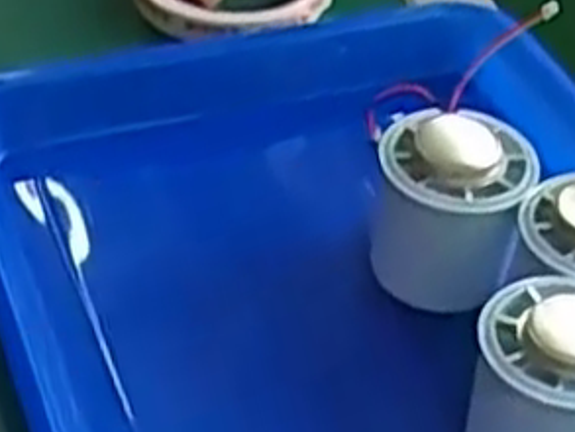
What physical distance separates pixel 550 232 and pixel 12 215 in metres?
0.222

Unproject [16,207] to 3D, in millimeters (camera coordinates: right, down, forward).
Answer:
(-107, -3, 517)

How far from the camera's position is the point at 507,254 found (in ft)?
1.454

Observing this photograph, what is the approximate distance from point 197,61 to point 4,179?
0.089 m

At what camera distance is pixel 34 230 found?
0.523 m

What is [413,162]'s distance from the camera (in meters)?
0.442

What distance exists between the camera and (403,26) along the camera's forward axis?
546 millimetres

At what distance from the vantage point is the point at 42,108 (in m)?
0.503

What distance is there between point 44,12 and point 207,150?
21.0 centimetres

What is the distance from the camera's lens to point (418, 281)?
1.506 ft

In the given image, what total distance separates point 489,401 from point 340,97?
179 millimetres

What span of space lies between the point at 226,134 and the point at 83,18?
0.610 feet

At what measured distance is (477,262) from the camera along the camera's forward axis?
447 millimetres

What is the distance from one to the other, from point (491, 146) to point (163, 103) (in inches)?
5.66

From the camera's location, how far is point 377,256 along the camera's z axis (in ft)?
1.506

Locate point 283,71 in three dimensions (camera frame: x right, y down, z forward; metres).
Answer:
(-0.001, -0.059, 0.527)

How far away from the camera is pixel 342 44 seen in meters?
0.535

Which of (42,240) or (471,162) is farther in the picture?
(42,240)

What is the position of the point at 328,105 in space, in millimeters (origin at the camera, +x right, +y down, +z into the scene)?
(17, -45, 530)

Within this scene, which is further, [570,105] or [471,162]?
[570,105]
